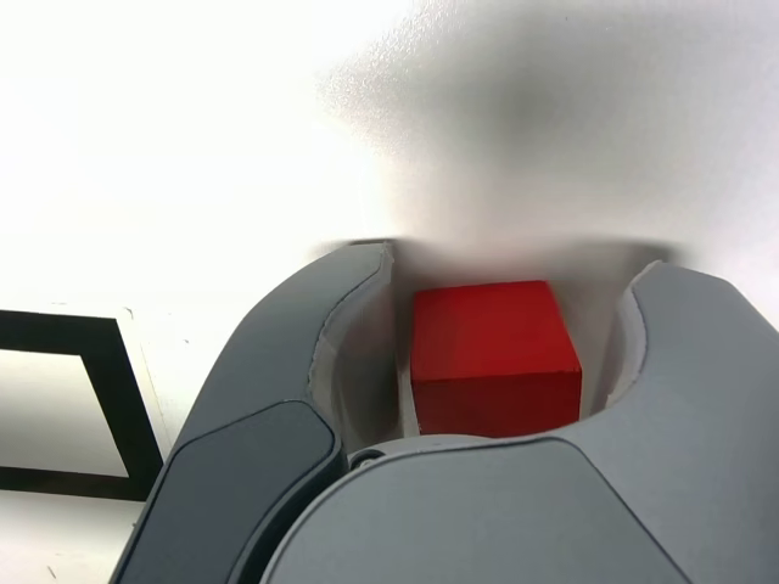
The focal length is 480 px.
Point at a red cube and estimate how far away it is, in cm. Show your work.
Pixel: (493, 353)
Edge pixels: (411, 366), (576, 355)
Apparent span = √((576 - 411)² + (366 - 355)²) = 165 px
Real span ≈ 4.0 cm
Distance = focal length · real span / apparent span = 480 · 4.0 / 165 = 11.6 cm
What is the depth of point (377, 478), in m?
0.061
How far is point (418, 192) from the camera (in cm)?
12.9
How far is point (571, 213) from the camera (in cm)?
12.9
